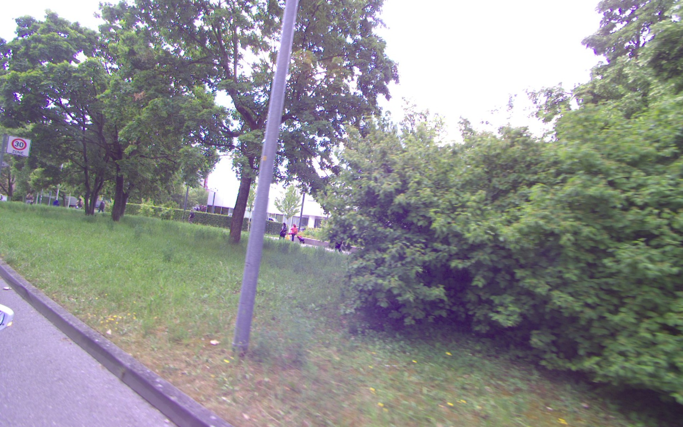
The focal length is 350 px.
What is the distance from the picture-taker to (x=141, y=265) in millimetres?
7107

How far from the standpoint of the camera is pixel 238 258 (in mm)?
10303

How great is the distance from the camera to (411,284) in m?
4.76

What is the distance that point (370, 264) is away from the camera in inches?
219

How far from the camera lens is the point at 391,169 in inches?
235

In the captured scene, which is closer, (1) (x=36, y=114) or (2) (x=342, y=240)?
(2) (x=342, y=240)

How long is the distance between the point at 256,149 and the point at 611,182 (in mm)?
8528

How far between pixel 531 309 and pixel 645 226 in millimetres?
1368

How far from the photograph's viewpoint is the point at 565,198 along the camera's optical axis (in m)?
3.80

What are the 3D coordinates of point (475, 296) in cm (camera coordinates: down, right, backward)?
(100, 187, -496)

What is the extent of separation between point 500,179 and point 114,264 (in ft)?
23.3

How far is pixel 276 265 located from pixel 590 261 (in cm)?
786

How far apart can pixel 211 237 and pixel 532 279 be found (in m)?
12.6

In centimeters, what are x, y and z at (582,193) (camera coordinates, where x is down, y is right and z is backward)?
(-30, 250, -368)

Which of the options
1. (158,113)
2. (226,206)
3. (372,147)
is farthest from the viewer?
(226,206)

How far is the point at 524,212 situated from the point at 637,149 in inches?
57.8

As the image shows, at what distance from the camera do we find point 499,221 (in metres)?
4.44

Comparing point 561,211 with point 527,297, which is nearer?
point 561,211

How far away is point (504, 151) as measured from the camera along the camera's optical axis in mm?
5002

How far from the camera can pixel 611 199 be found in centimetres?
359

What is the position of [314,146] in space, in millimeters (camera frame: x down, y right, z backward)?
(-3522, -1340, -16734)

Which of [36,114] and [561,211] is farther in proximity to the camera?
[36,114]

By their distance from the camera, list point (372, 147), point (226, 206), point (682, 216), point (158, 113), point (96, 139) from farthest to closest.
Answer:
point (226, 206) > point (96, 139) > point (158, 113) > point (372, 147) > point (682, 216)
